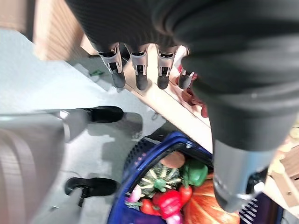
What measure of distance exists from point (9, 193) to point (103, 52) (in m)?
0.12

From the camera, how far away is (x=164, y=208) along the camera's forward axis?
1.392ft

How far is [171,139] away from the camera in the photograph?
0.30 metres

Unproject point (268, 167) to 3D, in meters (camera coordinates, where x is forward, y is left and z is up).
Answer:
(0.064, -0.051, -0.021)

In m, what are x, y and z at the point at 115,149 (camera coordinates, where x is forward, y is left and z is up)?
(0.622, 0.156, -0.126)

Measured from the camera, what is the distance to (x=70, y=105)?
1.855 ft

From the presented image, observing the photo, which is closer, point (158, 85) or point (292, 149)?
point (158, 85)

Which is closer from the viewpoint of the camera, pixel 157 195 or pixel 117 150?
pixel 157 195

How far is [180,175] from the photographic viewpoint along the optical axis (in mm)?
460

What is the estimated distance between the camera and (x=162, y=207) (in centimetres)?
42.5

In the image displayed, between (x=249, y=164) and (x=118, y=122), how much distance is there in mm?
579

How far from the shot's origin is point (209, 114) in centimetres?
6.1

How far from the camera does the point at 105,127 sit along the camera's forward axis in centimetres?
60.1

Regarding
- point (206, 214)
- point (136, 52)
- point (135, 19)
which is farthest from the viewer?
point (206, 214)

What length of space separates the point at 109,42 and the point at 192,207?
0.48 m

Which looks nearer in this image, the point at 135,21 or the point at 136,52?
the point at 135,21

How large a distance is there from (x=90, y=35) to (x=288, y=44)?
8.9 centimetres

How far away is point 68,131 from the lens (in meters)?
0.28

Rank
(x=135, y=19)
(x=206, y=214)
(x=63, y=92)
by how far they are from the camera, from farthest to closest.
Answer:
1. (x=63, y=92)
2. (x=206, y=214)
3. (x=135, y=19)

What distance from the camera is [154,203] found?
1.444ft

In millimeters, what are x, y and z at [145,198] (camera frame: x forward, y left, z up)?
(461, 21, -246)

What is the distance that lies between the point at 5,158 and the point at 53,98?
0.49m

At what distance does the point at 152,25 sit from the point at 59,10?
0.13m
